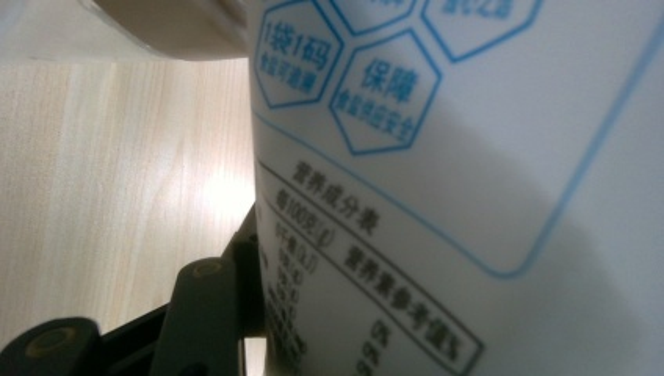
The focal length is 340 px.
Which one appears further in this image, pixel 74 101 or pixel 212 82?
pixel 212 82

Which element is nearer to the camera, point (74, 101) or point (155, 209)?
point (74, 101)

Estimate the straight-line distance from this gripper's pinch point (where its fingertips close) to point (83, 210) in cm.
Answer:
11.5

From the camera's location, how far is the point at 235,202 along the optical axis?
27.6 cm

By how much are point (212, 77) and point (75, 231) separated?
0.431ft

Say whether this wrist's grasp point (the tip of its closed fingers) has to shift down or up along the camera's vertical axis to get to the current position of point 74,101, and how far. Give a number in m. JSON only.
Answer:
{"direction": "up", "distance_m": 0.041}

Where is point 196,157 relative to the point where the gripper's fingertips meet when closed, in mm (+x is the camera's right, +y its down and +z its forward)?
(-95, -26, 105)

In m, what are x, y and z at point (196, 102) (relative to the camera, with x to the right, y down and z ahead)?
(-0.085, -0.054, 0.213)

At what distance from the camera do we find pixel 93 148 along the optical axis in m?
0.14

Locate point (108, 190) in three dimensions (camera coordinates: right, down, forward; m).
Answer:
(-0.100, 0.001, 0.152)

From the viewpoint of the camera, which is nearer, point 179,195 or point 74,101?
point 74,101

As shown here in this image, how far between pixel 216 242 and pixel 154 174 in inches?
3.37

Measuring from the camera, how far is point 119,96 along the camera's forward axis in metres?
0.15

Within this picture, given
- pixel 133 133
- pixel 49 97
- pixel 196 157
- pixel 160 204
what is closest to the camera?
pixel 49 97

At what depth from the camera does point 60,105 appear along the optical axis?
127 millimetres

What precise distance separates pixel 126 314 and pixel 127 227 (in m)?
0.04

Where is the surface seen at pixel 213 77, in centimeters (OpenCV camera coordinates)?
(-8.0, -7.5, 23.0)

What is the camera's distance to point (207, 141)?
229 millimetres

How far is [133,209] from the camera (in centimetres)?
16.8

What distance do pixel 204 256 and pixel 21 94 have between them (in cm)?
14.6

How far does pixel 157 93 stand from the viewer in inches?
7.02

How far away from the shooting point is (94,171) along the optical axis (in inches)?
5.66

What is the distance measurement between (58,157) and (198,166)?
0.09 meters

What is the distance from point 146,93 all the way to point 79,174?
0.179ft

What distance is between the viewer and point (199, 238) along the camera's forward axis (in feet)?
0.75

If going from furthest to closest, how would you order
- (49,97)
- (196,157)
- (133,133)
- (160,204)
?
(196,157) → (160,204) → (133,133) → (49,97)
